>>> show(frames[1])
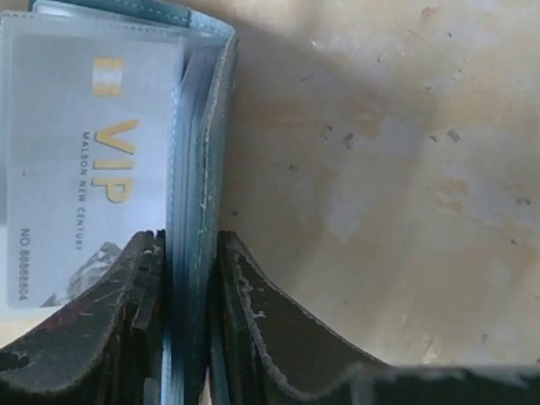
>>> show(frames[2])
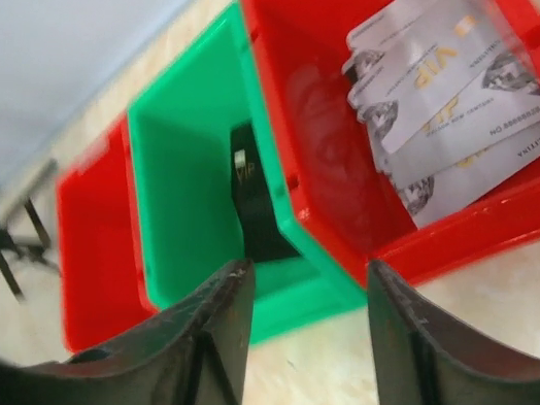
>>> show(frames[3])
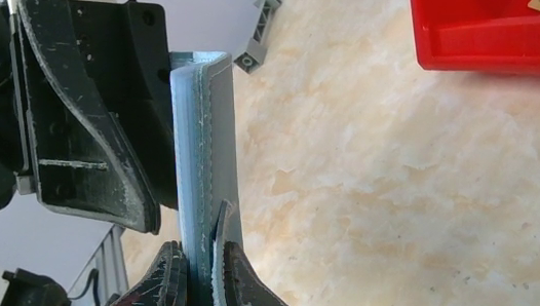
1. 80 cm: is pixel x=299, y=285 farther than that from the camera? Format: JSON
{"value": false}
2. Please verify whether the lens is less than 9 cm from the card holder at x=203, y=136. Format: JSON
{"value": false}
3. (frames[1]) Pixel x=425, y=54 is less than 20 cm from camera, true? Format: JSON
{"value": true}
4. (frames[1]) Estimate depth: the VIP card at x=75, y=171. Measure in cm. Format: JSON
{"value_cm": 16.5}
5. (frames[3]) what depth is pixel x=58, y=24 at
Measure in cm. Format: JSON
{"value_cm": 19.8}
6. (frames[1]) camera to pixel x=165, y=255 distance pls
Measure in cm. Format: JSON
{"value_cm": 12.6}
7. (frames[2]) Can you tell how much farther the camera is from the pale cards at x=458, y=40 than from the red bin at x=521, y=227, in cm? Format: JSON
{"value_cm": 5.7}
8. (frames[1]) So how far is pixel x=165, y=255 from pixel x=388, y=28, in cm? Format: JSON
{"value_cm": 8.5}
